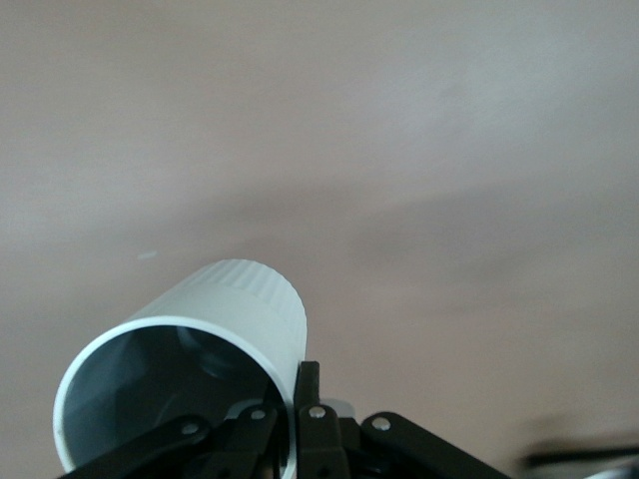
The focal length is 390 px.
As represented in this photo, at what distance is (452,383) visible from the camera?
396 millimetres

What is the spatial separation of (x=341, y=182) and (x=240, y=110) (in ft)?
0.373

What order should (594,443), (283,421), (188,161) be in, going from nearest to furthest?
(283,421) → (188,161) → (594,443)

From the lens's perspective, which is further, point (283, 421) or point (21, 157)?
point (21, 157)

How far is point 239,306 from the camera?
0.147 meters

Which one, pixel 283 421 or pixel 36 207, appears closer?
pixel 283 421

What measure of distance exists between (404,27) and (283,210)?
0.191 m

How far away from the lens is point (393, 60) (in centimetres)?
33.1

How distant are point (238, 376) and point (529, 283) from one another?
0.951 ft

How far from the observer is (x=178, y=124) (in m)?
0.352

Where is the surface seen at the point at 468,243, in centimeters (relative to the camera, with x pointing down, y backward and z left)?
(0.3, -36.2, -13.8)

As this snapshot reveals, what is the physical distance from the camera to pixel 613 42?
0.315 m

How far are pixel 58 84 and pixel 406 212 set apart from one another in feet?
1.115

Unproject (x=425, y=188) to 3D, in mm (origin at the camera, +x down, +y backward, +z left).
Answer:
(-49, -354, -95)

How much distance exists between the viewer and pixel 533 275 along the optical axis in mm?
364

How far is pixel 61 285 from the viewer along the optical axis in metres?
0.402

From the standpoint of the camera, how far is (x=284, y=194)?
1.200ft
